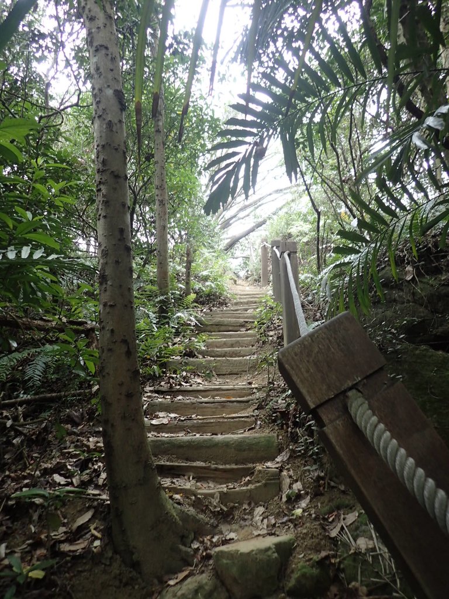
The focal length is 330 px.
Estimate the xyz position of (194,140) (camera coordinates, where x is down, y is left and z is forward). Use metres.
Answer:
(-2.58, 0.48, 5.32)

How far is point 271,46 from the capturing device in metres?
2.57

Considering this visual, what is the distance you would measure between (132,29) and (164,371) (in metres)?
4.15

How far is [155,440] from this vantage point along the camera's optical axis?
8.06ft

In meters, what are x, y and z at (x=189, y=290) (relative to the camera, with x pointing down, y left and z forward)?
(-0.16, 0.63, 5.79)

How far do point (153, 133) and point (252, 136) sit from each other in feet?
14.9

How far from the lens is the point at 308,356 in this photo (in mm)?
786

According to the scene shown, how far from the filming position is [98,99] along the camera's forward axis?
175 cm

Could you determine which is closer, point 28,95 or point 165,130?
point 28,95

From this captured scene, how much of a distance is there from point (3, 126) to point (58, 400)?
1901mm

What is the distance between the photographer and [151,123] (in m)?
5.21

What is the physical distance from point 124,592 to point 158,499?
0.38 meters

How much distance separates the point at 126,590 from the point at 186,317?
3.63 m

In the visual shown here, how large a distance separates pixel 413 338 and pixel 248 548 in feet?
5.60

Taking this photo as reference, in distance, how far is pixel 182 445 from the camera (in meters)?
2.44

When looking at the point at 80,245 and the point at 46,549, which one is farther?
the point at 80,245

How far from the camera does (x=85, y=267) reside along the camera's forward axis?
1.40m

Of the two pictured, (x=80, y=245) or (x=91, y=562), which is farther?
(x=80, y=245)

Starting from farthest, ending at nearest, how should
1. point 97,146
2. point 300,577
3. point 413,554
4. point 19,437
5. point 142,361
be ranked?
point 142,361 > point 19,437 > point 97,146 > point 300,577 > point 413,554

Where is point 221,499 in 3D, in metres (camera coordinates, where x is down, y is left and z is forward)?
(1.24, 0.02, 2.02)

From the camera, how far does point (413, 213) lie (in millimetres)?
1542

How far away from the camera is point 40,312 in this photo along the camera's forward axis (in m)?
2.65

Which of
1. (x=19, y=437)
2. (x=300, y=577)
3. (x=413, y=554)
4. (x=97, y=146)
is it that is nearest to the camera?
(x=413, y=554)
